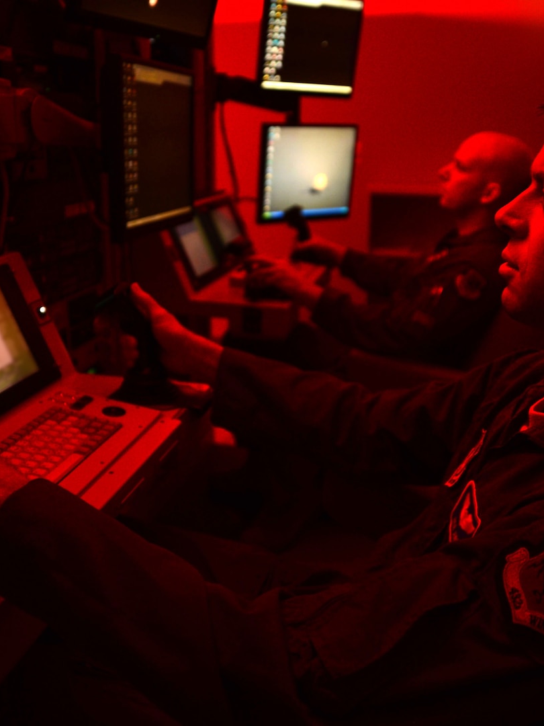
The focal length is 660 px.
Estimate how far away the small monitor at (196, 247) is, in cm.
236.1
